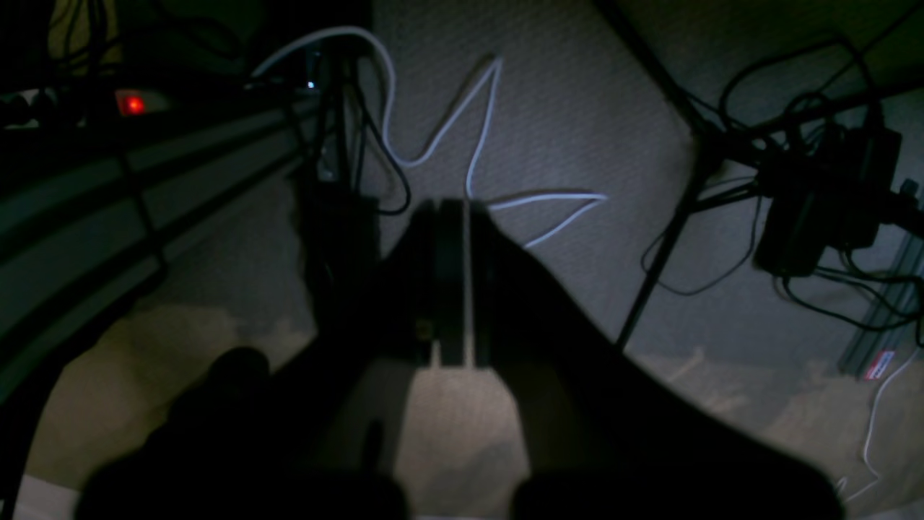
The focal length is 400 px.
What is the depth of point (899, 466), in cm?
101.3
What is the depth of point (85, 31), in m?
0.470
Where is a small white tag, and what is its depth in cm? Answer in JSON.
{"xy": [886, 354], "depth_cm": 81.4}
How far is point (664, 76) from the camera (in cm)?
54.1
